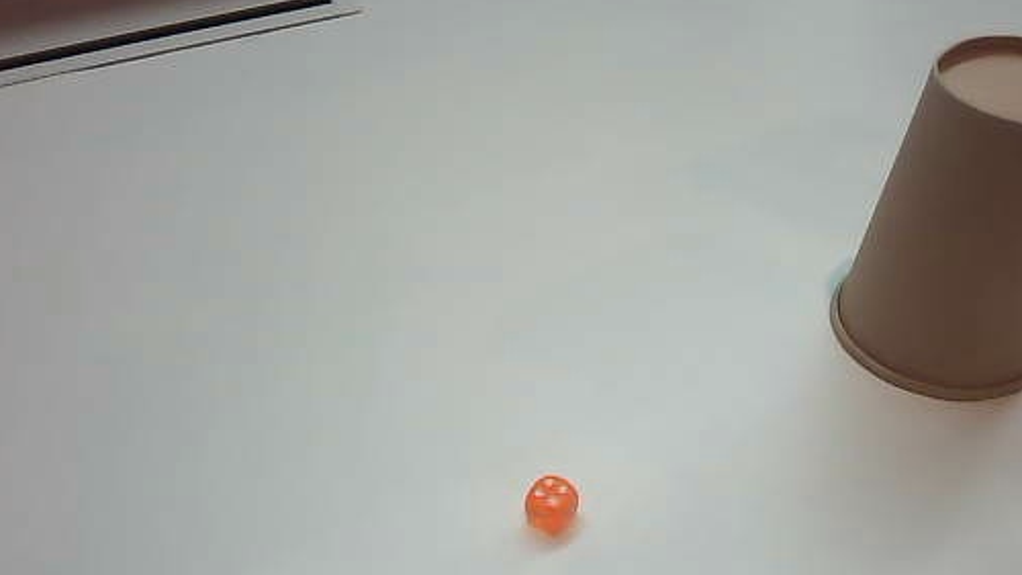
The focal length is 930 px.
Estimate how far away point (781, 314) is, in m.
0.329
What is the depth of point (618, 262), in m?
0.349
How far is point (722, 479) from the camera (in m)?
0.276
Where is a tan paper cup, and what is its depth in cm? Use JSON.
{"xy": [976, 215], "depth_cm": 26.3}
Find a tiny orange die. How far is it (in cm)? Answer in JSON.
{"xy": [552, 504], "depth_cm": 25.5}
